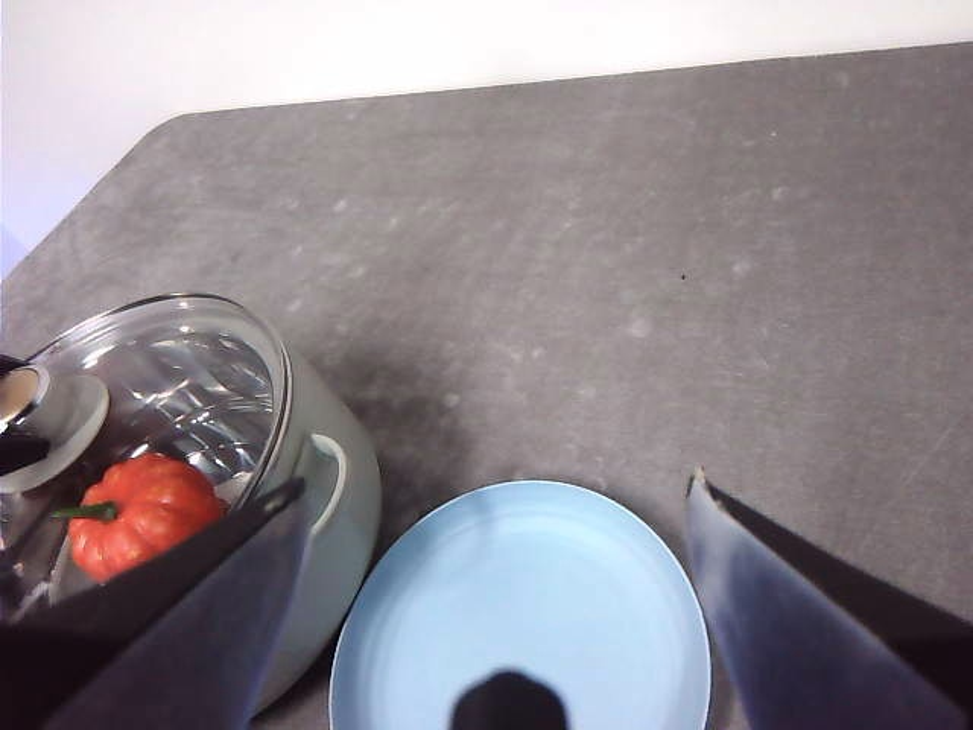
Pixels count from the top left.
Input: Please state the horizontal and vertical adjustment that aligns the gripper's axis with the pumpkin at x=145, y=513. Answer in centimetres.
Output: left by 19.7 / down by 14.5
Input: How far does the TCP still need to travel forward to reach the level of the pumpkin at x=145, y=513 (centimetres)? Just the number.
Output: 21.3
